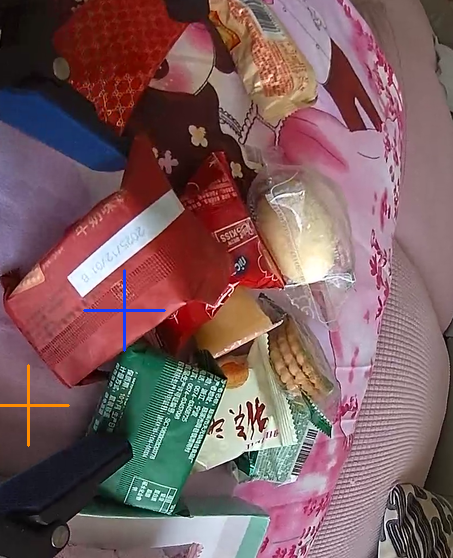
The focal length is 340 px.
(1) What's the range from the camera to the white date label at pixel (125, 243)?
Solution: 0.093 m
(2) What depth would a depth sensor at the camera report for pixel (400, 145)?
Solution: 0.382 m
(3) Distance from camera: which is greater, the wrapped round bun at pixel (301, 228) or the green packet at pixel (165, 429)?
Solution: the wrapped round bun
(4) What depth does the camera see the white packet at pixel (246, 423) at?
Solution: 0.152 m
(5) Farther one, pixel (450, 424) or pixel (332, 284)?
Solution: pixel (450, 424)
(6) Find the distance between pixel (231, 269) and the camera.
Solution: 0.125 m
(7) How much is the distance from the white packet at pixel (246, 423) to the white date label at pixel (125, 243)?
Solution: 0.107 m
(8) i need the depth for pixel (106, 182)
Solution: 0.135 m
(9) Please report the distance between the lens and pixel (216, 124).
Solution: 0.175 m
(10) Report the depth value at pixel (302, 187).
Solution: 0.151 m
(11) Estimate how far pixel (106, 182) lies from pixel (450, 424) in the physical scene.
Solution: 0.890 m
